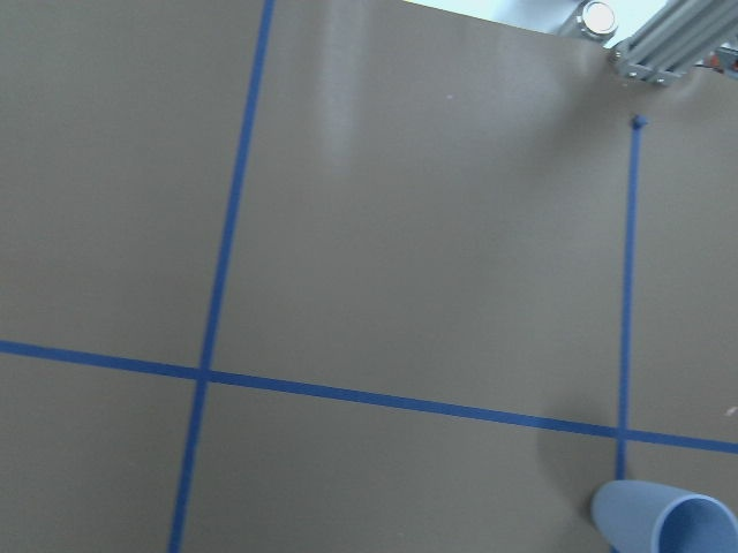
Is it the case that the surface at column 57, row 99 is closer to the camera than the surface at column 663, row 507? No
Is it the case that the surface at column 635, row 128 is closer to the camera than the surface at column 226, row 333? No
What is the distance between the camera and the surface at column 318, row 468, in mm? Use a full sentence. From the viewpoint of this photo, the surface at column 318, row 468 is 478 millimeters away.
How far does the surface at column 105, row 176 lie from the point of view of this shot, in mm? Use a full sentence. The depth of the surface at column 105, row 176 is 482 millimeters.
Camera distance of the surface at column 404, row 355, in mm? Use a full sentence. The distance between the camera and the surface at column 404, row 355 comes out to 502 millimeters.
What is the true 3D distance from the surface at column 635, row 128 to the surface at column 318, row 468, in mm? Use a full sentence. The straight-line distance between the surface at column 635, row 128 and the surface at column 318, row 468 is 474 millimeters.
